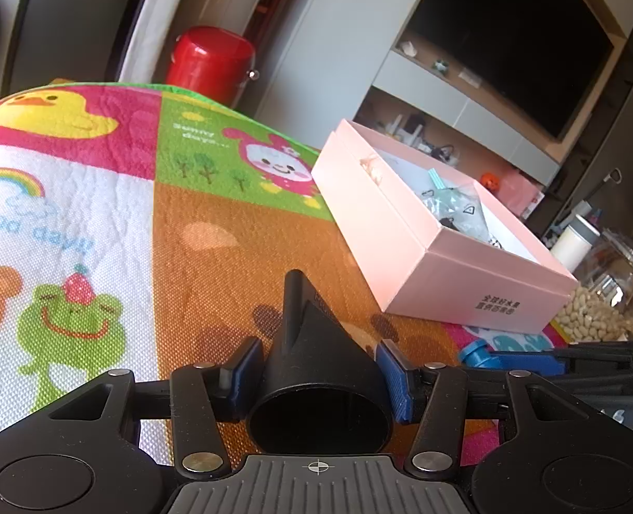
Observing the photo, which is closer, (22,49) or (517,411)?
(517,411)

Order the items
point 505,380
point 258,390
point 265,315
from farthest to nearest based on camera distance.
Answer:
point 265,315
point 258,390
point 505,380

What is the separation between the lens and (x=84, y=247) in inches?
6.59

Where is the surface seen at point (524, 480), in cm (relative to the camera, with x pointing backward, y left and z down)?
(-5.1, -3.5, 3.8)

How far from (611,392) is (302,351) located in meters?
0.145

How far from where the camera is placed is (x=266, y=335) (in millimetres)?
183

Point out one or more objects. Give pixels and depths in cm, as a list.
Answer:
- pink box [425,249]: 21.9 cm
- cartoon mat [56,203]: 17.8 cm

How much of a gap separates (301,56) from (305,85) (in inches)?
5.22

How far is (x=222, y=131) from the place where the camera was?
377mm

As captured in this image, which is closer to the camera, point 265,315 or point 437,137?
point 265,315

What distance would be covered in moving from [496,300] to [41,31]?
1247 millimetres

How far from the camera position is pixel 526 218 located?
8.764 ft

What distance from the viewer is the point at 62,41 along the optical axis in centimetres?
81.3

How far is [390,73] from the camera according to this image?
168.7cm

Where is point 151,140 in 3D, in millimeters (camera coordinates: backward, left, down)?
(-293, 136, -96)

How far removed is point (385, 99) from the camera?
204.8 centimetres

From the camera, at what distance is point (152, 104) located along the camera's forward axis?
35.9 centimetres

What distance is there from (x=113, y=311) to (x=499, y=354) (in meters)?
0.222
